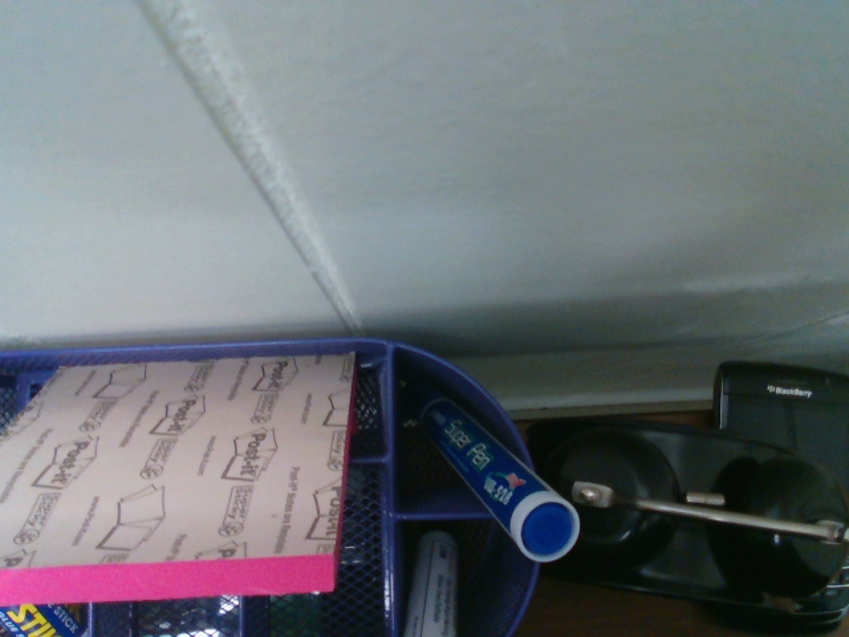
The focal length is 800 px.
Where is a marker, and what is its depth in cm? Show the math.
Location: (499, 478)
Opposite edges: (479, 497), (517, 458)
Size in pixels = sqrt((517 - 479)^2 + (497 - 458)^2) = 54 px
True size ≈ 1.6 cm
Depth = focal length * true size / size in pixels = 800 * 1.6 / 54 = 23.7 cm
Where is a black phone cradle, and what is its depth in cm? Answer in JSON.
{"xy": [690, 518], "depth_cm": 21.8}
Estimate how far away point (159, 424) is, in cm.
24.4
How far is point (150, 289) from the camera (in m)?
0.19
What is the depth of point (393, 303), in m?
0.22
